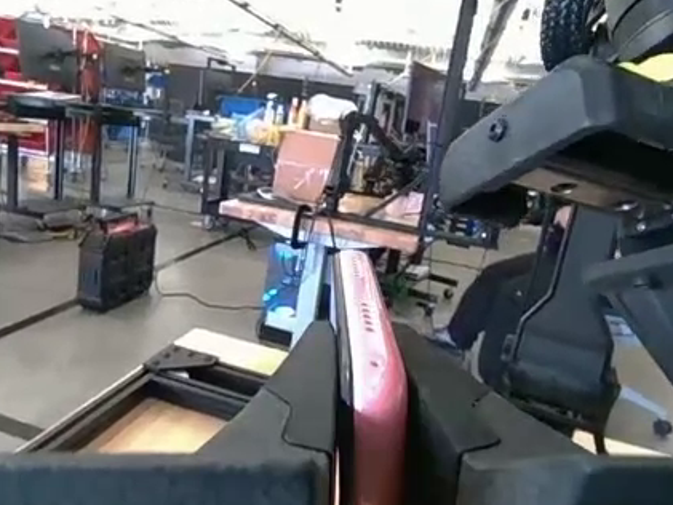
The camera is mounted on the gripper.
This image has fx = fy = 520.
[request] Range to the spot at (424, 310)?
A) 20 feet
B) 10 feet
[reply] B) 10 feet
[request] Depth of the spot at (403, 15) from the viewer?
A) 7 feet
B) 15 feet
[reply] B) 15 feet
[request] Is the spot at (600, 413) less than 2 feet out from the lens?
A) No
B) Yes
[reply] B) Yes
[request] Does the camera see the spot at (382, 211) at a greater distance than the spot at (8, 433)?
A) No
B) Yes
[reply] B) Yes
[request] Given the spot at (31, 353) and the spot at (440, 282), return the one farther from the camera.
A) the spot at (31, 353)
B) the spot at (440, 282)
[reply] B) the spot at (440, 282)
